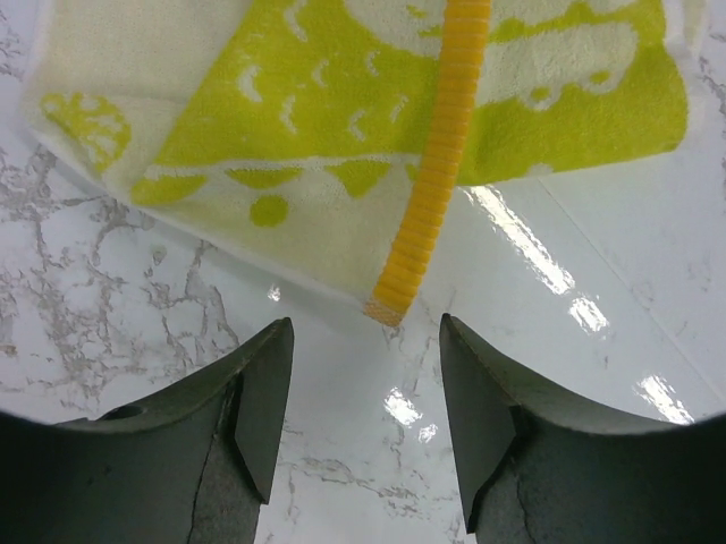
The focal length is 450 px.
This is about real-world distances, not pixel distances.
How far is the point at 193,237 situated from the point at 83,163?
0.047 m

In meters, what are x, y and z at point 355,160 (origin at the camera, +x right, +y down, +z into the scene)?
(-0.005, -0.040, 0.158)

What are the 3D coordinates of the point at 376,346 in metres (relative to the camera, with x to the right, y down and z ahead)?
(0.003, 0.030, 0.183)

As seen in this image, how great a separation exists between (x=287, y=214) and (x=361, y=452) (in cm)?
10.5

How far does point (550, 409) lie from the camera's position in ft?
0.255

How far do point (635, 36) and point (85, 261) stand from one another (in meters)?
0.219

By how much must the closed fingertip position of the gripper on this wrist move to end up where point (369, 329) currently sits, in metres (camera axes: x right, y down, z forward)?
(0.002, 0.004, 0.032)

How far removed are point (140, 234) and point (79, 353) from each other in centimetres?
5.6

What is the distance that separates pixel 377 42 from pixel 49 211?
0.139m

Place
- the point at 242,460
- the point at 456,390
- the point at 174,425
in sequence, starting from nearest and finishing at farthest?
the point at 174,425 → the point at 242,460 → the point at 456,390

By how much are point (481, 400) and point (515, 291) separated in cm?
9.4

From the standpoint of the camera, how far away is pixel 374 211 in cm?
17.4

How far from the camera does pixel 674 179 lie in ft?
0.579

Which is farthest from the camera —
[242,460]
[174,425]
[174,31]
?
[174,31]

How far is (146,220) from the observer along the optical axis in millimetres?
172

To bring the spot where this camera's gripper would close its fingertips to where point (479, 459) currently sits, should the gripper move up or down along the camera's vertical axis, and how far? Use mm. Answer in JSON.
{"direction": "down", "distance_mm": 23}

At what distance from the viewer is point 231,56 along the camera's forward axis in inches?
5.12

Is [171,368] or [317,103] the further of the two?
[171,368]

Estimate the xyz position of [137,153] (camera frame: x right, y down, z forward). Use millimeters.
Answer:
(-77, -40, 146)

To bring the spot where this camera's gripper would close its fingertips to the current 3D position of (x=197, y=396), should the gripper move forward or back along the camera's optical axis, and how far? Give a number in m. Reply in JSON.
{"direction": "back", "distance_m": 0.065}

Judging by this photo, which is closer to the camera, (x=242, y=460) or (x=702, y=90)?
(x=242, y=460)

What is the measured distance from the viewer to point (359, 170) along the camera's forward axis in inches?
6.46

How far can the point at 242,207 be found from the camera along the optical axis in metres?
0.169

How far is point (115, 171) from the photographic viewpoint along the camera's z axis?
0.480 feet

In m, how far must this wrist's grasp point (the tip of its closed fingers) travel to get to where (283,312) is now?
0.045

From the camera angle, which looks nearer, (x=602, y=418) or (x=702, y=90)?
(x=602, y=418)

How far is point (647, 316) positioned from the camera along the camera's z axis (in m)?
0.185
